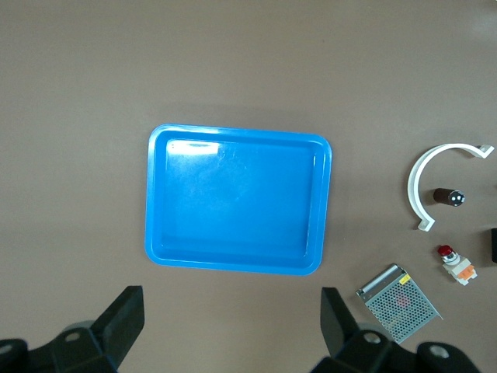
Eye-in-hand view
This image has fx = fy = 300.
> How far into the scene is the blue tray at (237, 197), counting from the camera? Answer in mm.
585 millimetres or so.
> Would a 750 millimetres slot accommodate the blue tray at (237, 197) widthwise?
Yes.
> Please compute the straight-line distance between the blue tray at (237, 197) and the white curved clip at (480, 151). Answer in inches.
About 18 inches, straight-line.
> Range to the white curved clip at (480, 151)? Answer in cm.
Somewhere near 56 centimetres.
